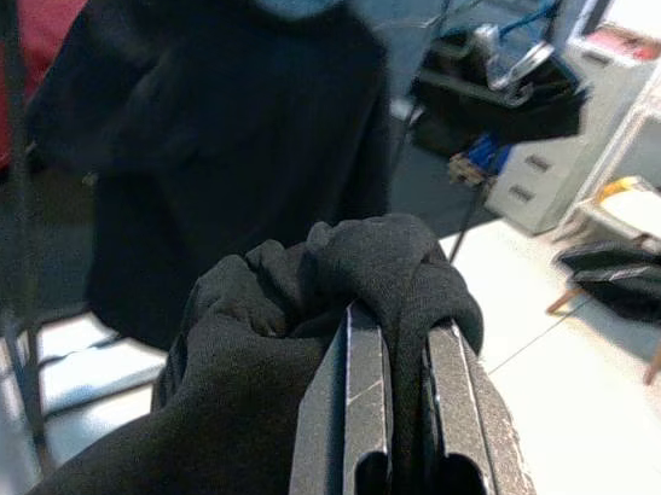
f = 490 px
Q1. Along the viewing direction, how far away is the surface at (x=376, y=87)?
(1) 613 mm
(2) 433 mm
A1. 1

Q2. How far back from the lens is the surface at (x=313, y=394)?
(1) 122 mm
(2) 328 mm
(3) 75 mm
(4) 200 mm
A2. 3

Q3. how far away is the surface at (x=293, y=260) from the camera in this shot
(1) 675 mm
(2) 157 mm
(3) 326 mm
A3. 2

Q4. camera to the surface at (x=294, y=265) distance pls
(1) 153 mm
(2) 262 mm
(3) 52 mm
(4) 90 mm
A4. 1

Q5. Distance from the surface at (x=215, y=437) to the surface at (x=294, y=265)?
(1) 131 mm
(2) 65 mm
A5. 2

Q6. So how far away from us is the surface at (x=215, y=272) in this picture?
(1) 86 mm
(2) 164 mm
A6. 2

